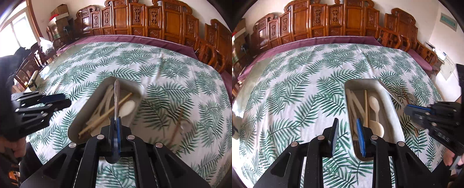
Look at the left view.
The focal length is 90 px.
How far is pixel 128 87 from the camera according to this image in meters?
0.261

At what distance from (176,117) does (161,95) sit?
86 millimetres

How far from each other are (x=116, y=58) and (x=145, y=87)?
0.764 ft

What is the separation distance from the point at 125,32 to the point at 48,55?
144.4 cm

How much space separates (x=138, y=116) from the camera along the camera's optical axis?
233 millimetres

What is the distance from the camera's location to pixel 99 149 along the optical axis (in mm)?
68

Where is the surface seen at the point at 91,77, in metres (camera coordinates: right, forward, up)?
(-0.101, 0.360, 0.086)

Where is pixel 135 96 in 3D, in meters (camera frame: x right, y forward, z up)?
(0.059, 0.265, 0.004)

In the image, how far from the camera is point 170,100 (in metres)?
0.241

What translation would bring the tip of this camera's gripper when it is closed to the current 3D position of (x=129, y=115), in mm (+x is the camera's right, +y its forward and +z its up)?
(37, 107, -11)

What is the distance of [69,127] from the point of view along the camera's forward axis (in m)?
0.183

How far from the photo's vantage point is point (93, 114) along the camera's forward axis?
24.8cm

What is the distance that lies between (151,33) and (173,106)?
1082 mm

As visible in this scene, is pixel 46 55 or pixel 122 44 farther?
pixel 46 55

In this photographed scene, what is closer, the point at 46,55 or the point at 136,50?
the point at 136,50

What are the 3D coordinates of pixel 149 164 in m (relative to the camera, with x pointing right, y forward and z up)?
(0.024, 0.046, -0.046)

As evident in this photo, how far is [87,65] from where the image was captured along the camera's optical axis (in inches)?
16.87

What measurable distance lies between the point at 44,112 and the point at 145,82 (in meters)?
0.297

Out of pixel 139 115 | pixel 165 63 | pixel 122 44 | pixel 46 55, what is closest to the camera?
pixel 139 115

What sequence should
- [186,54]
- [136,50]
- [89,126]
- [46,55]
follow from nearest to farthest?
[89,126]
[136,50]
[186,54]
[46,55]

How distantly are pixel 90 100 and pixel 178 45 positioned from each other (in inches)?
43.06

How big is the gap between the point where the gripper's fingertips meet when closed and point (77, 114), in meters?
0.117

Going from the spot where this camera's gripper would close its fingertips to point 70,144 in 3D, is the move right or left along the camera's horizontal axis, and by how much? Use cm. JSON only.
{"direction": "left", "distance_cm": 4.2}

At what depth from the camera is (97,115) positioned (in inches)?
9.39

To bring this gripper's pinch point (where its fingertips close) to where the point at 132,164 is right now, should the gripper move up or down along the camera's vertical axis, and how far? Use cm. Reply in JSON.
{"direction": "down", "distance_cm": 12.0}

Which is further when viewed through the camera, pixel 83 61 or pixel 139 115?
pixel 83 61

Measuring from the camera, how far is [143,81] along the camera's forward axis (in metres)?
0.301
